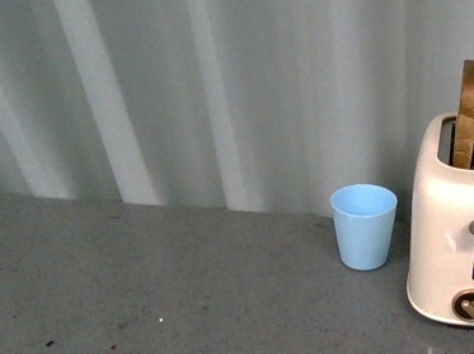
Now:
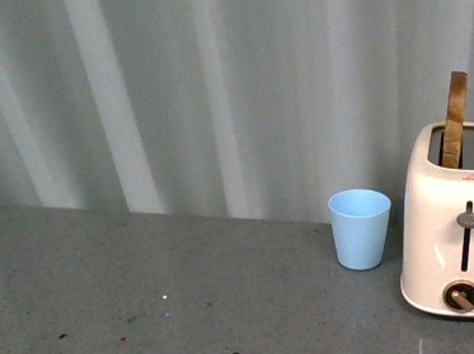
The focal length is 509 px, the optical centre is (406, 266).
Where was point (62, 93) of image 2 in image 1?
[49, 77]
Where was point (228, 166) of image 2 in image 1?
[225, 157]
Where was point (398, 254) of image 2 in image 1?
[405, 254]
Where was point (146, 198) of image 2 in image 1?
[141, 189]
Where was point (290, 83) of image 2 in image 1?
[290, 69]
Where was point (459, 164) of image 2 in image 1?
[471, 161]
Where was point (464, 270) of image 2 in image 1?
out of view
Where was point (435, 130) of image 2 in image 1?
[445, 121]
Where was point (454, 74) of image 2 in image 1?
[467, 63]
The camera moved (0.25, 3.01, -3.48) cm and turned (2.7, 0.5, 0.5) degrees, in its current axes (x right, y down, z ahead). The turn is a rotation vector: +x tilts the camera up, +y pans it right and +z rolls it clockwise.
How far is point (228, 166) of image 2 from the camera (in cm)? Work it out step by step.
Same point in image 1: (225, 157)
Lens distortion: small
Without the rotation = (225, 157) rotated by (-2.7, -0.5, -0.5) degrees = (221, 183)
Shift in y = 183 - 166 = 17 px
Pixels from centre = 183 - 266 = -83 px
Depth = (focal length × move down - pixels from centre × move ahead) / shift = (509 × 3.01 - (-83) × (-3.48)) / 17 = (1532.09 - 288.84) / 17 = 1243.25 / 17 = 73.1 cm
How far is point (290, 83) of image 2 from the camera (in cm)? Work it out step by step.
Same point in image 1: (290, 69)
Lens distortion: small
Without the rotation = (290, 69) rotated by (-2.7, -0.5, -0.5) degrees = (286, 97)
Shift in y = 97 - 83 = 14 px
Pixels from centre = 97 - 266 = -169 px
Depth = (focal length × move down - pixels from centre × move ahead) / shift = (509 × 3.01 - (-169) × (-3.48)) / 14 = (1532.09 - 588.12) / 14 = 943.97 / 14 = 67.4 cm
